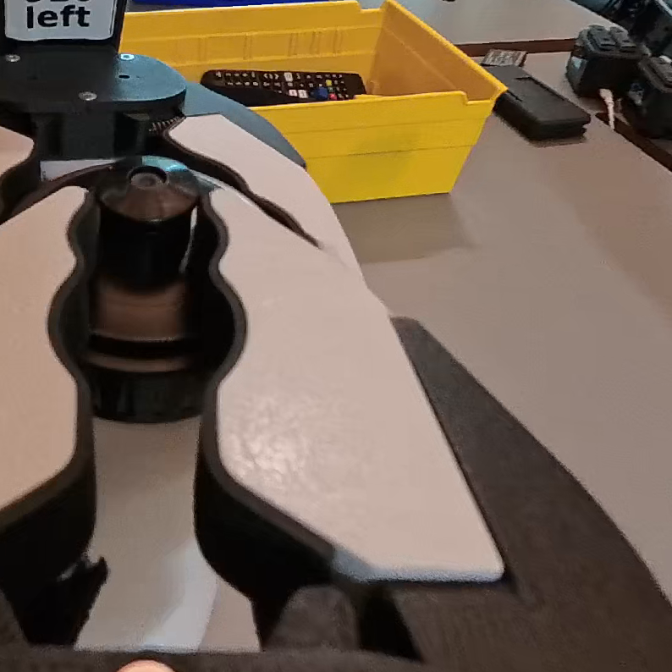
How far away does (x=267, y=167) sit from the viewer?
184 millimetres

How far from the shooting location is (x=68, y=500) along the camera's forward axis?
69 millimetres

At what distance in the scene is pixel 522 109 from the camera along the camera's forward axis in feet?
2.342

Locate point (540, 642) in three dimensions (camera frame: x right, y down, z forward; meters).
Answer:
(0.015, 0.025, 0.070)

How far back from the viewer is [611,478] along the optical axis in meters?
0.437

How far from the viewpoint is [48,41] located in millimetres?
210

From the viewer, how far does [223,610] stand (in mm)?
334

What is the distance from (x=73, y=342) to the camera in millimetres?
99

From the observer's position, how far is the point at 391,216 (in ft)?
1.921

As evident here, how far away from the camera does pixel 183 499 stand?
36.8 cm
